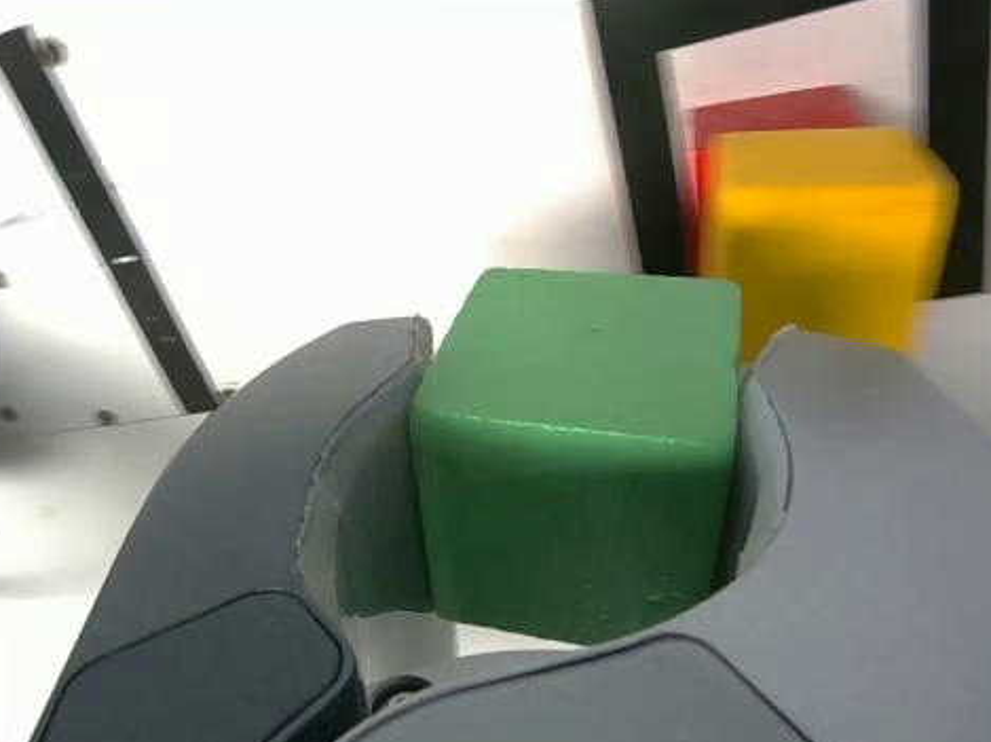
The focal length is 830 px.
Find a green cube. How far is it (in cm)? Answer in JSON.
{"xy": [577, 455], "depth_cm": 9.6}
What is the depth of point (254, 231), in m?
0.28
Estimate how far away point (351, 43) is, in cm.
24.1
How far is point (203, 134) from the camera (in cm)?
26.8
